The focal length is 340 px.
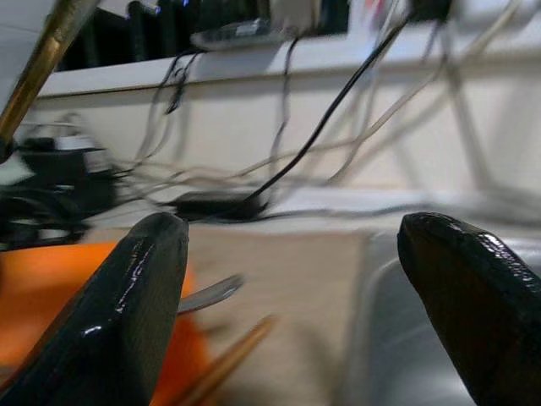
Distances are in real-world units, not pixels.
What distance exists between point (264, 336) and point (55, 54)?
0.196 m

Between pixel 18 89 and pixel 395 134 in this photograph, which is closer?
pixel 18 89

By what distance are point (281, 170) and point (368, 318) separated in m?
0.222

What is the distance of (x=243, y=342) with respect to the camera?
0.222m

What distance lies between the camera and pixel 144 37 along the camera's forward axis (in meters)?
0.573

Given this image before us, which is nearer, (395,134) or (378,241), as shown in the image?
(378,241)

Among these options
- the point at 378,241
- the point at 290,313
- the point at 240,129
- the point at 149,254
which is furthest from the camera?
the point at 240,129

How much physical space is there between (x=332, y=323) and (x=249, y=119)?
1.119ft

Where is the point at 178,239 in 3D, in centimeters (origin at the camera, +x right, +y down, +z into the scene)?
(-2.5, 1.1, 9.0)

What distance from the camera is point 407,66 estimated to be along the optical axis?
407 mm

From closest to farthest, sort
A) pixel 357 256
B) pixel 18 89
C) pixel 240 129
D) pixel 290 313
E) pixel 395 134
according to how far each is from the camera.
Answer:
pixel 18 89
pixel 290 313
pixel 357 256
pixel 395 134
pixel 240 129

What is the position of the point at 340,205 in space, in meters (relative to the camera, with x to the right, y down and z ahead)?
(0.096, 0.009, 0.480)

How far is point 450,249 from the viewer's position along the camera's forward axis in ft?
0.250

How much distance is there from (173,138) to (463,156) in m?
0.424

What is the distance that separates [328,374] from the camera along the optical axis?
0.646 ft

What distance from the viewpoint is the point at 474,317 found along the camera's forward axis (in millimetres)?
69

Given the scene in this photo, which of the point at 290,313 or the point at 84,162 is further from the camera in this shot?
the point at 84,162

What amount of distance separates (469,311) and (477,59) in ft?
1.317

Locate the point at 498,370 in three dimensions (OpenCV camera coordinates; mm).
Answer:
(42, 32, 63)

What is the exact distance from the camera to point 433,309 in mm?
84

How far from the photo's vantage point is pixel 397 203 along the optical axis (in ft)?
1.513

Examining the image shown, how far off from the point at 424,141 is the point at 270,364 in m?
0.352

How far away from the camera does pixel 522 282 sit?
62 mm
